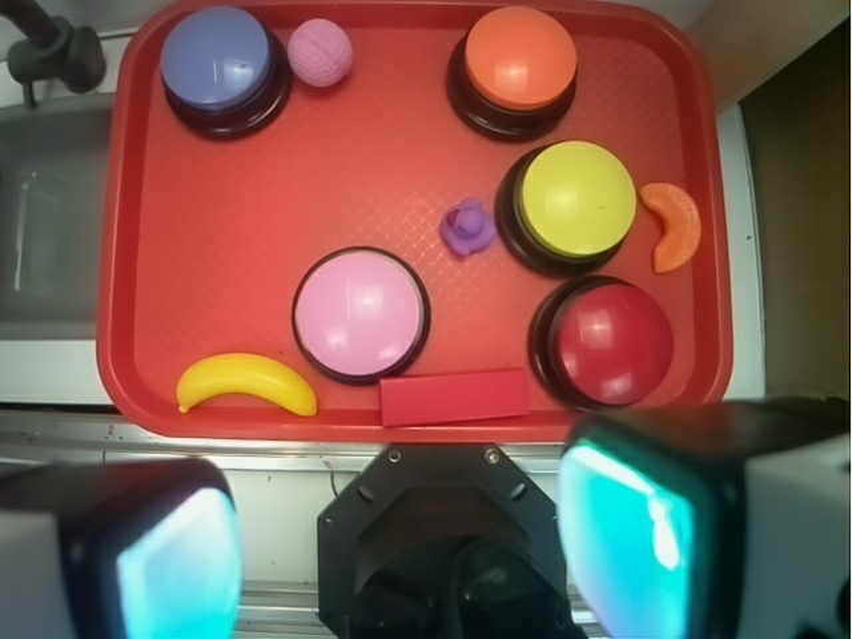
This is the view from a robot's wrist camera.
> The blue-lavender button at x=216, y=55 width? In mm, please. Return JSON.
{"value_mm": 82}
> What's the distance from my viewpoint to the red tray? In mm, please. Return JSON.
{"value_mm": 283}
